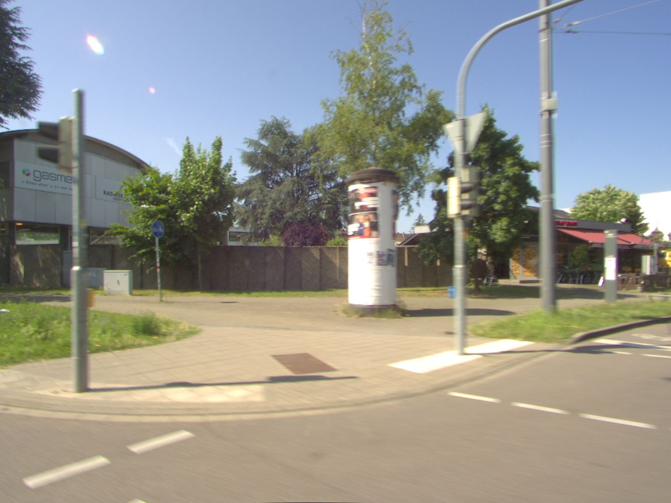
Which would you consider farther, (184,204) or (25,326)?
(184,204)

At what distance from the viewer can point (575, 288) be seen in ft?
82.3

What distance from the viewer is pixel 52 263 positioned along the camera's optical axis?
2266cm

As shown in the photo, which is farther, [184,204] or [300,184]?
[300,184]

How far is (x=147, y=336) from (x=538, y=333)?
7.85 meters

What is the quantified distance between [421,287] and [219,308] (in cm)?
1396

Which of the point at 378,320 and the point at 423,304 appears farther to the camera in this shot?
the point at 423,304

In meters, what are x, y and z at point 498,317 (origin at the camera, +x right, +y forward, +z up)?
(4.87, 12.69, -1.92)

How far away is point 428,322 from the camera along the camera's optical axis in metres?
11.4

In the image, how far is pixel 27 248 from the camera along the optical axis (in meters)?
23.6

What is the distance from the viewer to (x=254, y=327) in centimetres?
976

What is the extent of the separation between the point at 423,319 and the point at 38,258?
22985mm

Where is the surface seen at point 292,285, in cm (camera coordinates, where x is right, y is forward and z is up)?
(-243, 2293, -183)

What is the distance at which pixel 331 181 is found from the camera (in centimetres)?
5126

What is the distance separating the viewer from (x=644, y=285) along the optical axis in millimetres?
23346

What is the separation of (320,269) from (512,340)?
49.9 ft

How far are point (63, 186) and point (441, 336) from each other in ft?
86.7

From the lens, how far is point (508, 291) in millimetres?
21219

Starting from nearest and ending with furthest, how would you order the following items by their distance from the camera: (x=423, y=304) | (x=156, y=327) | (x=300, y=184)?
1. (x=156, y=327)
2. (x=423, y=304)
3. (x=300, y=184)

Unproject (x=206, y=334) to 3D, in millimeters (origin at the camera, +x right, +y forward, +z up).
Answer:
(-2665, 8353, -1646)

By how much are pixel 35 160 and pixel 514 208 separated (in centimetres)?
2716

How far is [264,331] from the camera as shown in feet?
29.9

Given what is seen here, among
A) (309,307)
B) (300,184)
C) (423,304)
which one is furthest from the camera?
(300,184)
